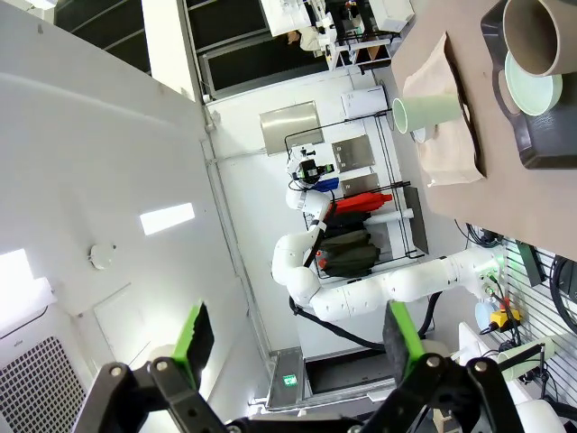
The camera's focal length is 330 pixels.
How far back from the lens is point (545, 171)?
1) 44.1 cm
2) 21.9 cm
1

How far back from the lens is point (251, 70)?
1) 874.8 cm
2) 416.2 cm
2

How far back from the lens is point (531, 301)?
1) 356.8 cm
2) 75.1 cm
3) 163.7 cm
2

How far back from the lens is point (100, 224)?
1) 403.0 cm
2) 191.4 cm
2

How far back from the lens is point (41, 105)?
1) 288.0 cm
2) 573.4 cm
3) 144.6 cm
3

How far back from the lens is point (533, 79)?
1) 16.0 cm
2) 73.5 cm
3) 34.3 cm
3

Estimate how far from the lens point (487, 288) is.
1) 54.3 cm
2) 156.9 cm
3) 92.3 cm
3

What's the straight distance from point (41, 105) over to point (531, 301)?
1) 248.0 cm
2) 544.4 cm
1

